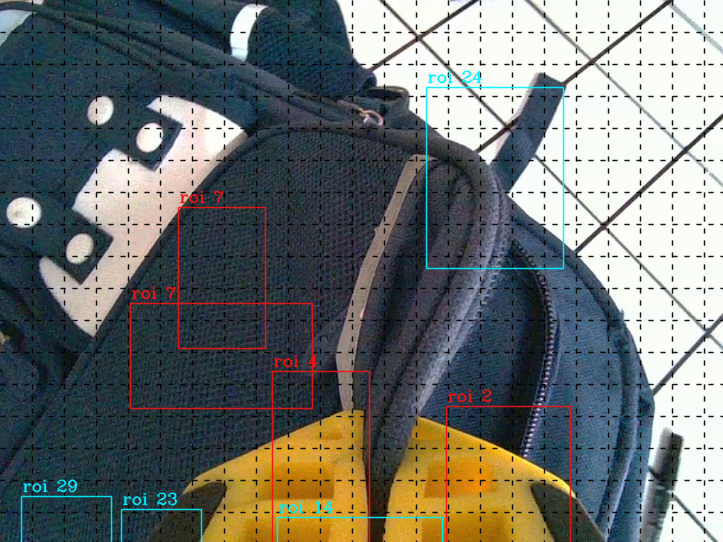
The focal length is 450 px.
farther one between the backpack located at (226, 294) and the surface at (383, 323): The backpack located at (226, 294).
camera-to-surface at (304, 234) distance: 6.6 inches.
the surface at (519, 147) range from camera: 12.9 inches.
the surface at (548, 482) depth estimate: 2.5 inches.
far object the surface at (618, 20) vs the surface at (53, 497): The surface at (618, 20).
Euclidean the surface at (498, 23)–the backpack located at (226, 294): 12.8 inches.
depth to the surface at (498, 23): 14.1 inches.
